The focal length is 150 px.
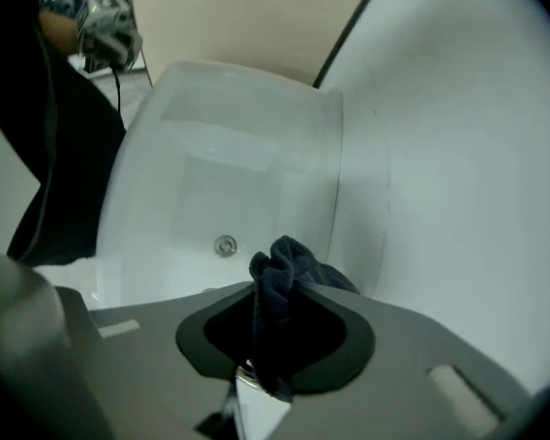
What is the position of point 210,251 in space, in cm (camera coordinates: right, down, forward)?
(-19.6, 9.8, 42.5)

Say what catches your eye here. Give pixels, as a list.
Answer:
- dark cloth (285, 260)

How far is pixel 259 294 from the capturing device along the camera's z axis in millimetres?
92

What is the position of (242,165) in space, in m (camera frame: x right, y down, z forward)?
(-0.098, -0.161, 0.416)

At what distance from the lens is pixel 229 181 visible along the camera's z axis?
0.42 metres

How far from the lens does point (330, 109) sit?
345mm

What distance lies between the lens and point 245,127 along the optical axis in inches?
14.81

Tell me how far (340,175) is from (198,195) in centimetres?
39.4

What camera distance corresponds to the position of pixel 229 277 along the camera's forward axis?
1.397ft

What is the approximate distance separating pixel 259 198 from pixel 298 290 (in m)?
0.35

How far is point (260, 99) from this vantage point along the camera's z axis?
1.167 feet

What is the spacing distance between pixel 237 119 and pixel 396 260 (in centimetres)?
48.5

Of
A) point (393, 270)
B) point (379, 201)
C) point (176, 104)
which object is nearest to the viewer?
point (393, 270)

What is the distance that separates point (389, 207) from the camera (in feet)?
0.58

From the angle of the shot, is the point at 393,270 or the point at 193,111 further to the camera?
the point at 193,111

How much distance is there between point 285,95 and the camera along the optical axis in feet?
1.19

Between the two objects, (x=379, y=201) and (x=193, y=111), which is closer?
(x=379, y=201)

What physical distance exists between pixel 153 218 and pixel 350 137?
58.1 centimetres
